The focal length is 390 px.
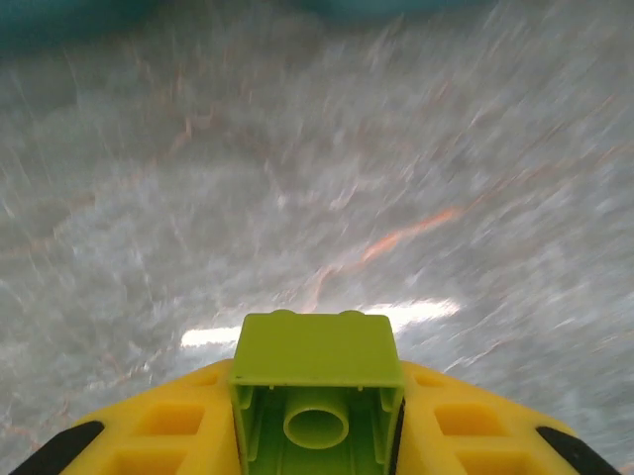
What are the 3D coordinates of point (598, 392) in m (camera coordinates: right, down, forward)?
(0.173, 0.093, 0.233)

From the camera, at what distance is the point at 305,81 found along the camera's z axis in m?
0.174

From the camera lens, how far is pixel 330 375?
0.070 metres

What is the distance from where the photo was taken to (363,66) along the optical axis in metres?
0.176

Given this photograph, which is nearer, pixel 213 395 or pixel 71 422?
pixel 213 395

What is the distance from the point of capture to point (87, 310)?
184mm

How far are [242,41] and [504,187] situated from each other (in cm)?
14.4

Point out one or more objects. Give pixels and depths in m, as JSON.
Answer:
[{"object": "yellow-green brick", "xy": [315, 348], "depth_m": 0.076}]

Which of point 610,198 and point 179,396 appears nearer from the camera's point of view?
point 179,396

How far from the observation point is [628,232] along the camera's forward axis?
0.211 meters

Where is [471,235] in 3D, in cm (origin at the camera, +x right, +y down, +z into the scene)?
(8.2, -0.2, 20.0)

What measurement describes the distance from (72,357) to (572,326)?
10.53 inches

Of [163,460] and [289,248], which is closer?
[163,460]

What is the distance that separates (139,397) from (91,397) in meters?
0.155

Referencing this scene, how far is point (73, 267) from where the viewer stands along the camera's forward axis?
0.179 m

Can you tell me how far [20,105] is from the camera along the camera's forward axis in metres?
0.162

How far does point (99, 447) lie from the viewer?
5.6 centimetres

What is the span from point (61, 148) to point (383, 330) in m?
0.162
